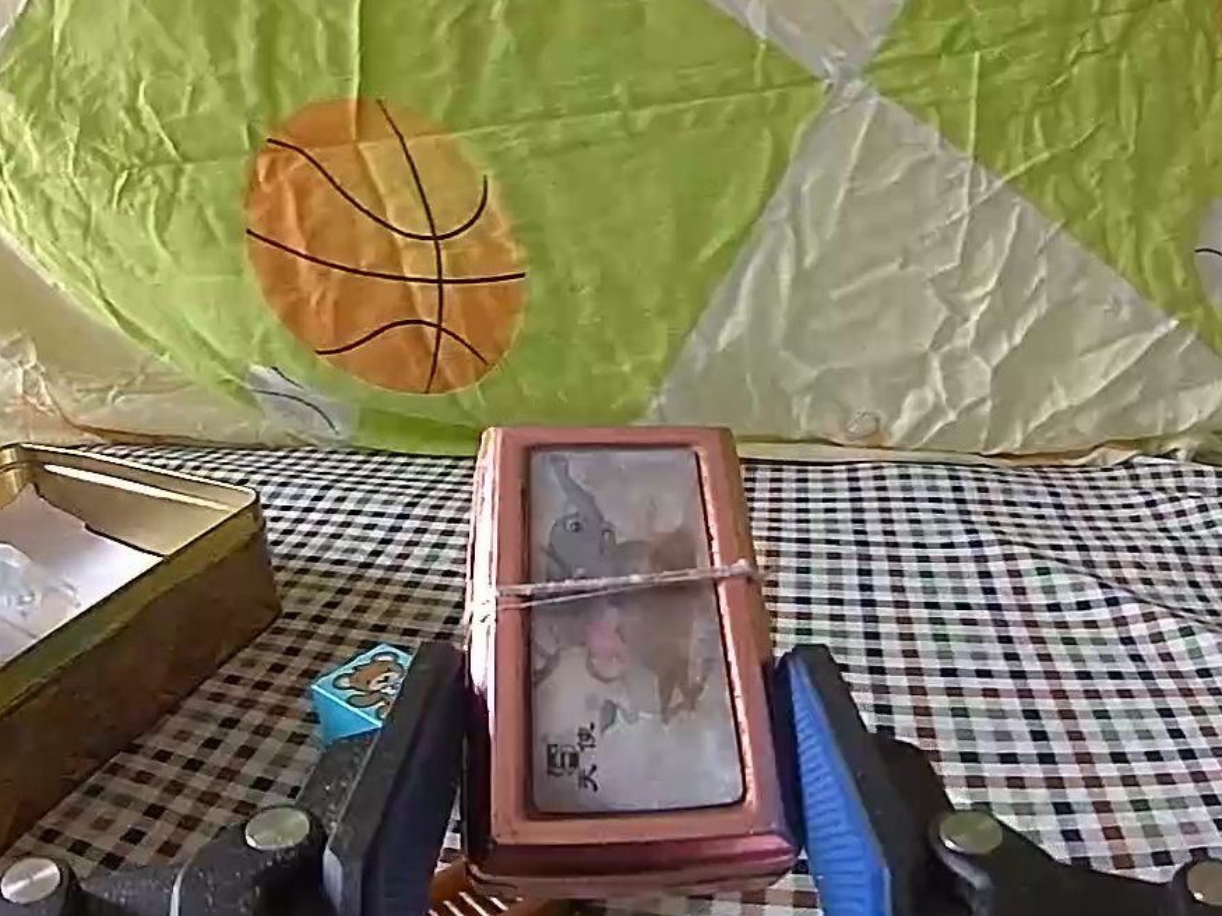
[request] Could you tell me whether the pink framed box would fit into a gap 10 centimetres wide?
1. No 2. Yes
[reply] 2
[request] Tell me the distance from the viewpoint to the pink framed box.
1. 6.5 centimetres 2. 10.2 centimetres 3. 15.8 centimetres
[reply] 2
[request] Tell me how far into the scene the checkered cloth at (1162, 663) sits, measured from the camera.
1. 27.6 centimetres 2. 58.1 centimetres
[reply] 1
